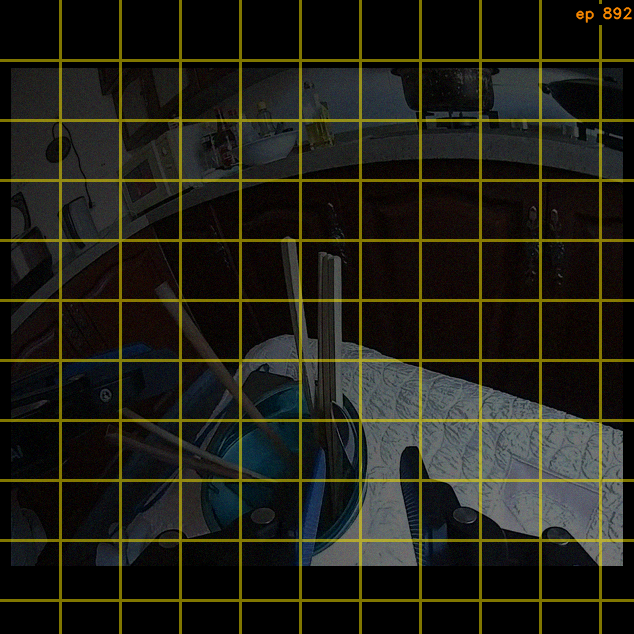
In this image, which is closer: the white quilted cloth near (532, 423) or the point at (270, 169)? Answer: The white quilted cloth near (532, 423).
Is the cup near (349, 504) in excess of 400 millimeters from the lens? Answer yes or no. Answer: No.
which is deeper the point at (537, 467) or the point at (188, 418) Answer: The point at (188, 418).
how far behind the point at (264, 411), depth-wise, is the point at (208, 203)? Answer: ~590 millimeters.
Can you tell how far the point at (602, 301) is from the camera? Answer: ~400 millimeters.
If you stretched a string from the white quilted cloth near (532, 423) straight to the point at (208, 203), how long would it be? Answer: ~888 millimeters.
